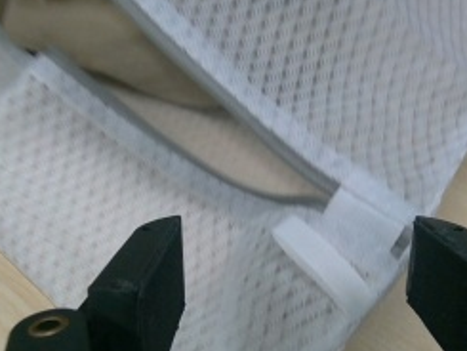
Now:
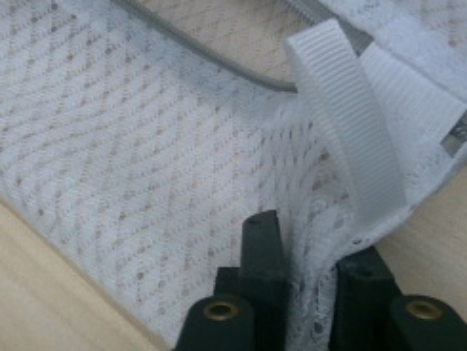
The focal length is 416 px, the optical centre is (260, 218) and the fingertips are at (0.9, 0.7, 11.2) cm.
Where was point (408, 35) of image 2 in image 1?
[363, 182]
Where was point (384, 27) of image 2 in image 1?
[347, 177]
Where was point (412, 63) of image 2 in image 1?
[367, 201]
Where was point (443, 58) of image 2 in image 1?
[385, 197]
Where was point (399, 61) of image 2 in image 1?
[358, 200]
